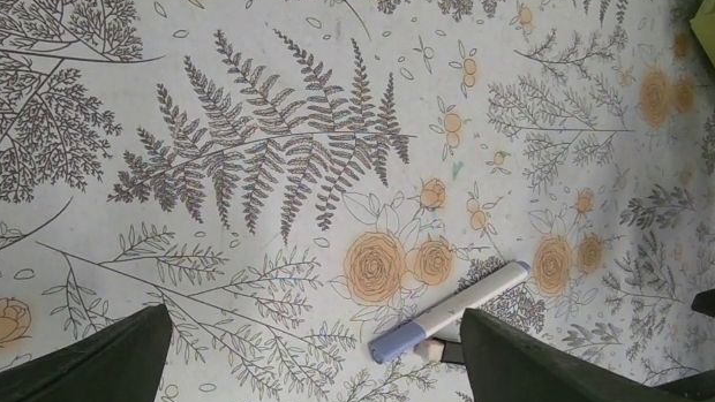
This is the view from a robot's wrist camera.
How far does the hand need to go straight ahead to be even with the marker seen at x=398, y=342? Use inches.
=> Around 2.2 inches to go.
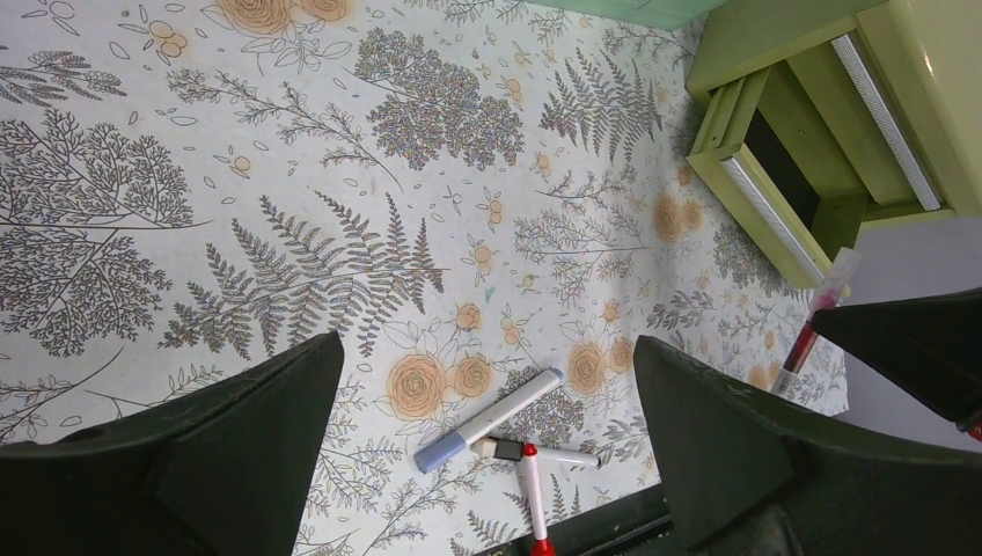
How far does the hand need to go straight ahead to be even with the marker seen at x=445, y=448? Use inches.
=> Around 1.4 inches to go.
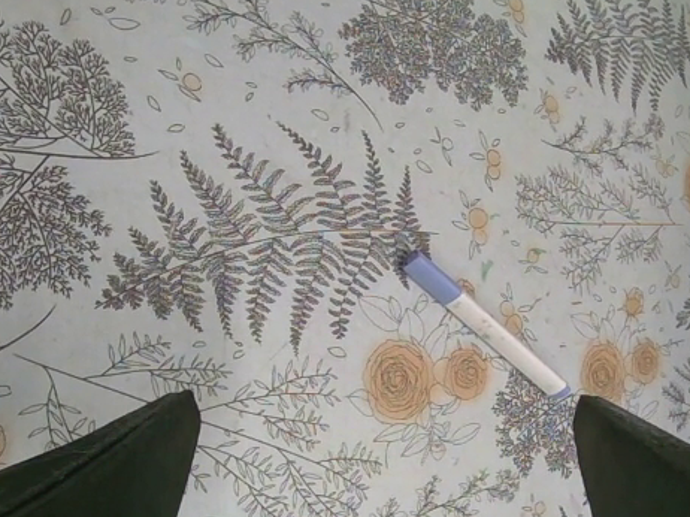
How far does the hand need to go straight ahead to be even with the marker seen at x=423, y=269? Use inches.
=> Around 5.5 inches to go.
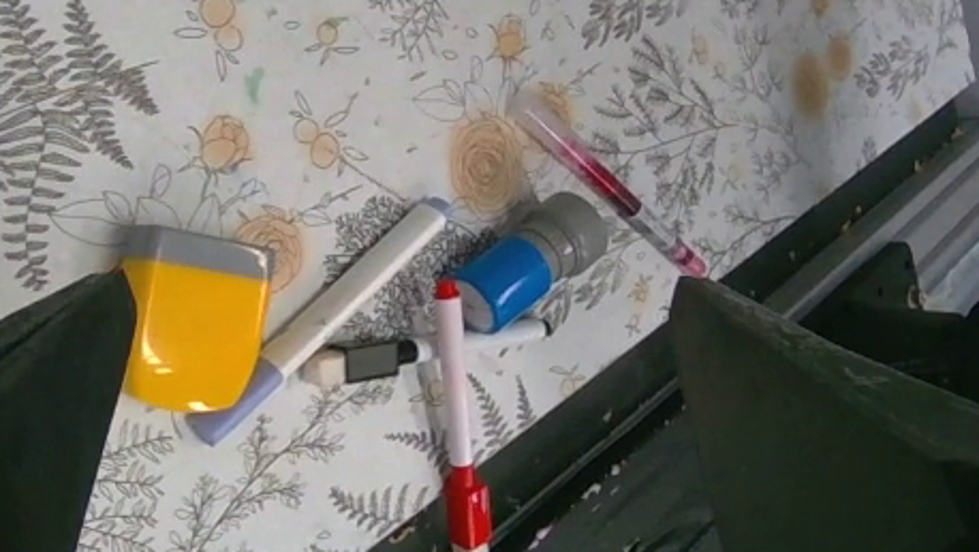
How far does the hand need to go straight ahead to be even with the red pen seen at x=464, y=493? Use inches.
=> Around 2.0 inches to go.
